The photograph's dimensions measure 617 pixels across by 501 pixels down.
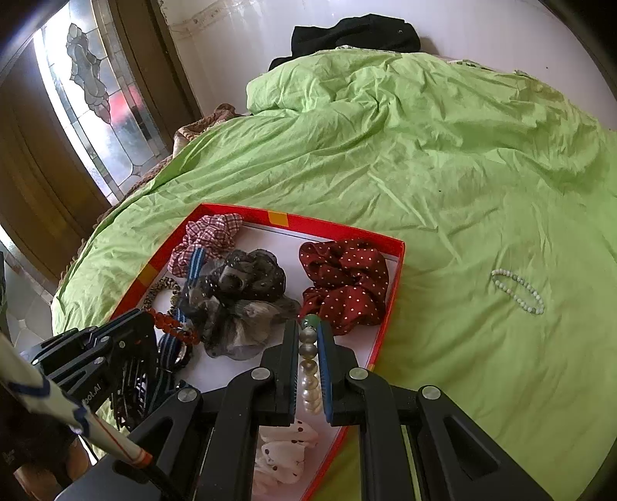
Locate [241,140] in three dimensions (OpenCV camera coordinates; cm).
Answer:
(-12.8, -25.4, 42.0)

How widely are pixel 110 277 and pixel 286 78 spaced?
20.70 inches

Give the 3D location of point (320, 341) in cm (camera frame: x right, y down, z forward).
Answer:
(0.7, 3.4, 10.2)

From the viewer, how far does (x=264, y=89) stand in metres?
0.458

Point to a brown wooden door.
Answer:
[34,162]

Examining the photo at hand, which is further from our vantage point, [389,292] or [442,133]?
[442,133]

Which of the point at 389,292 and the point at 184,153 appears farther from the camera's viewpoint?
the point at 184,153

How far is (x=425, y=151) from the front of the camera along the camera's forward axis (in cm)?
33.0

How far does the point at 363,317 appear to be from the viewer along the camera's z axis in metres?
0.169

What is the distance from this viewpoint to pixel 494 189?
25.1 centimetres

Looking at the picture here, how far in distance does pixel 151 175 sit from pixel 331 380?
676 millimetres

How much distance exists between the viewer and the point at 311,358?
109 millimetres

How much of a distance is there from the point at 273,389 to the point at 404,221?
0.769 feet

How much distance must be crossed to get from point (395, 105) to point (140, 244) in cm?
48.4

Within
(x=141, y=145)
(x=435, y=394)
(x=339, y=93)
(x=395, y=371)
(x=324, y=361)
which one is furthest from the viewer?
(x=141, y=145)

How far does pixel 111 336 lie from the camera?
0.376 ft

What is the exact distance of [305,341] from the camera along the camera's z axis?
0.111 m

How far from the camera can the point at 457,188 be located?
10.25 inches
